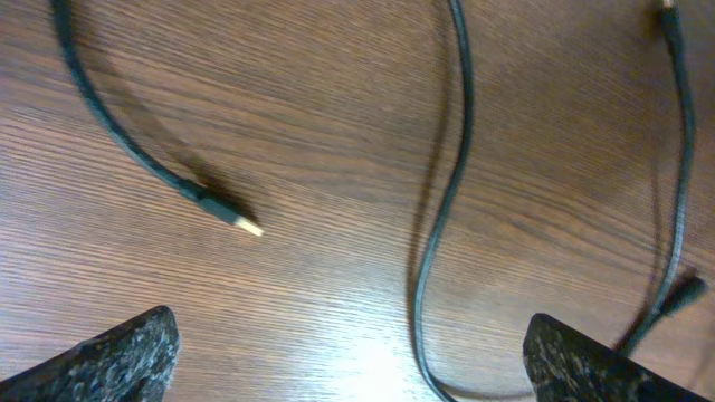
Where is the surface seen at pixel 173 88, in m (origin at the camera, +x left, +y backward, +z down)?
(0.080, -0.156, -0.049)

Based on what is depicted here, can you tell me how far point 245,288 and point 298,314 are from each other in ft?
0.108

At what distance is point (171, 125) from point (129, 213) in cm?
4.4

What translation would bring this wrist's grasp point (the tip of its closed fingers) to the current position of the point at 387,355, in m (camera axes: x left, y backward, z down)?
(-0.018, -0.127, 0.061)

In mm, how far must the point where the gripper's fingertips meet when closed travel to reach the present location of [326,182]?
101

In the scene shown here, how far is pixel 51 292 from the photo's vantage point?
160 mm

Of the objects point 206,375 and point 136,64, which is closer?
point 136,64

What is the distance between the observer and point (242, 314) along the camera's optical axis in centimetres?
18.9

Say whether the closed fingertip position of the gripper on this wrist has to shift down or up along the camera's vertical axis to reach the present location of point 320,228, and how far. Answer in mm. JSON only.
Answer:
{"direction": "up", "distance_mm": 20}

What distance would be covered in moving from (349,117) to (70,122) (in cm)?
11.9

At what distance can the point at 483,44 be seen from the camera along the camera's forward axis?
0.193 meters

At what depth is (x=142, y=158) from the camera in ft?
0.513

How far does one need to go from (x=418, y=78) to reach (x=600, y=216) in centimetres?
16.6

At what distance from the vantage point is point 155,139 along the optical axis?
0.519 ft

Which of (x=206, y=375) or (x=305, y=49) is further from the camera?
(x=206, y=375)

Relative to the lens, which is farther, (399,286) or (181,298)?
(399,286)

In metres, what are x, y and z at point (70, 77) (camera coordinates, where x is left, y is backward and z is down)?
(0.115, -0.144, -0.050)

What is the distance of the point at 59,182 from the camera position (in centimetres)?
15.1

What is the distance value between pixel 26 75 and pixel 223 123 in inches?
2.90

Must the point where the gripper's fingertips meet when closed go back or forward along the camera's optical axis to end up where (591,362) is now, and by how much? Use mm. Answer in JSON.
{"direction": "back", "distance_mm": 23}

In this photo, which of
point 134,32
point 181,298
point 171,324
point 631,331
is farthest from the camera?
point 631,331

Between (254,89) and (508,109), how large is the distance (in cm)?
14.0

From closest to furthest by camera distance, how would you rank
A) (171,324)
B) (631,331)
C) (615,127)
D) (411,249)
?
(171,324), (411,249), (615,127), (631,331)

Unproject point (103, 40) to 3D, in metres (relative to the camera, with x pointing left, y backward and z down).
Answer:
(0.103, -0.145, -0.065)

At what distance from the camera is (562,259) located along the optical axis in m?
0.246

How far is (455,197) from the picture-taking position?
21.0 cm

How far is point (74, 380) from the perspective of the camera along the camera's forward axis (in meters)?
0.060
